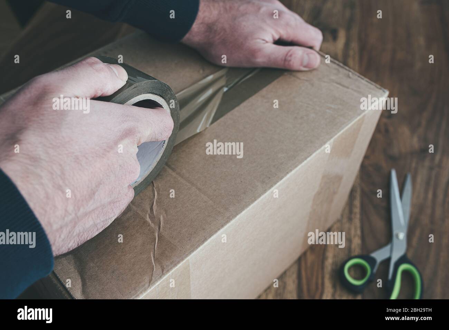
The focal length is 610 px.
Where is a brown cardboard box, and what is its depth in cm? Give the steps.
Position in the image: (230, 189)
Opposite edges: (72, 296), (368, 81)
Span in the image = √((368 − 72)² + (296 − 81)²) = 366 px
Actual span ≈ 36.2 cm
Distance = focal length × actual span ÷ span in the image = 610 × 36.2 ÷ 366 = 60.3 cm
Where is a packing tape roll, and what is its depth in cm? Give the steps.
Position in the image: (149, 99)
Opposite edges: (137, 69), (157, 174)
Span in the image = √((157 − 137)² + (174 − 69)²) = 107 px
Actual span ≈ 9.9 cm
Distance = focal length × actual span ÷ span in the image = 610 × 9.9 ÷ 107 = 56.4 cm
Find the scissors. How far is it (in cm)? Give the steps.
Position in the image: (389, 249)
Opposite edges: (360, 292), (409, 173)
Span in the image = √((409 − 360)² + (292 − 173)²) = 129 px
Actual span ≈ 15.7 cm
Distance = focal length × actual span ÷ span in the image = 610 × 15.7 ÷ 129 = 74.2 cm
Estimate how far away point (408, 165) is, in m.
0.879
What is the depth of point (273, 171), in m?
0.584
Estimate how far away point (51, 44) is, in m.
0.964
